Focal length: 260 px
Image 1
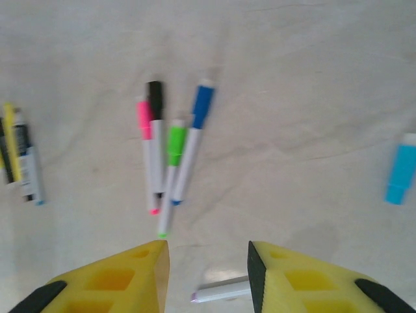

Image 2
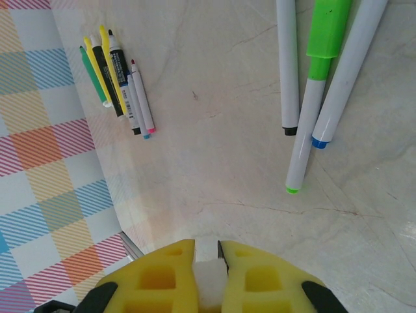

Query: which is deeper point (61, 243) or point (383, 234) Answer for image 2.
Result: point (61, 243)
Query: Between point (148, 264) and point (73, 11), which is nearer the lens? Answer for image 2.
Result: point (148, 264)
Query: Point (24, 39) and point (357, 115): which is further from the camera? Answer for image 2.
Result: point (24, 39)
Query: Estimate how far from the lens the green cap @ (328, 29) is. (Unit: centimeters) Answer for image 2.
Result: 11.2
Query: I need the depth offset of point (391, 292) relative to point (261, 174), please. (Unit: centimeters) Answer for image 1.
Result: -14.1
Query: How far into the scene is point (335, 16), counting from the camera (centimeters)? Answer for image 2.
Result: 10.9
